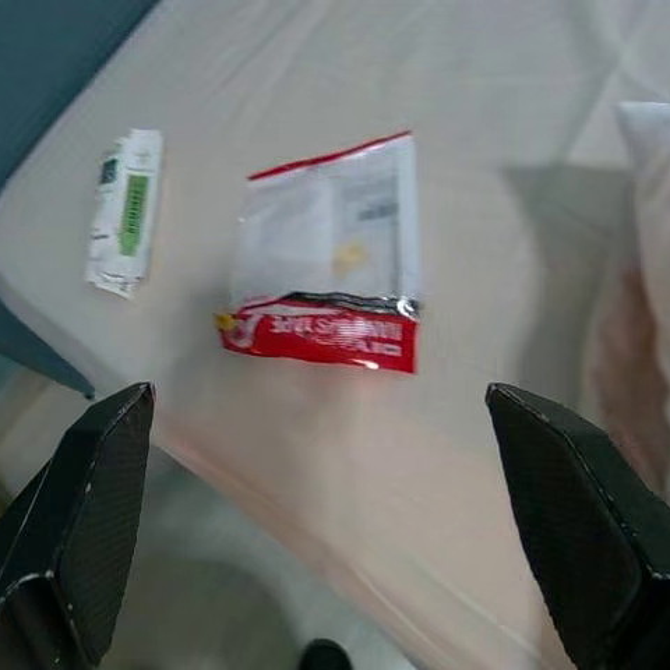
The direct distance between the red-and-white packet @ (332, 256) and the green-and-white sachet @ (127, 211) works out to 17.1 centimeters.
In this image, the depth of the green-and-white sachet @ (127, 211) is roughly 44.5 centimeters.
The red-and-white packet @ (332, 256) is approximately 13.0 centimeters in width.
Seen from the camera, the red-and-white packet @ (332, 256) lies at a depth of 38.8 centimeters.
